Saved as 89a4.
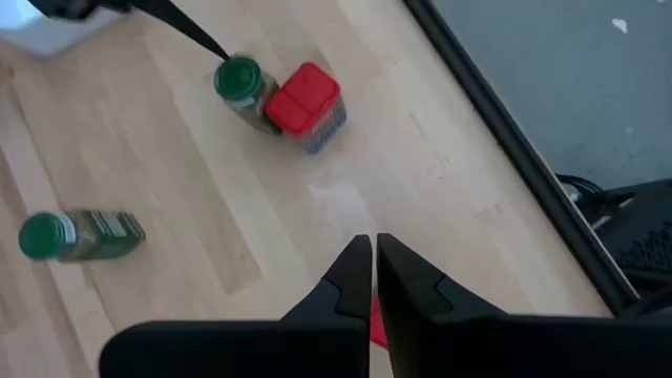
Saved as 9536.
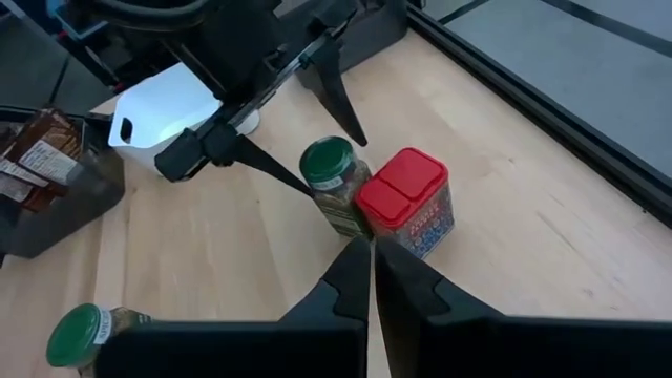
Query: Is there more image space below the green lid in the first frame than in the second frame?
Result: Yes
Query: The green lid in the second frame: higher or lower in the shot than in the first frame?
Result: Lower
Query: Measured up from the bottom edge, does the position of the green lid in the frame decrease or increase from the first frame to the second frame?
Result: Decrease
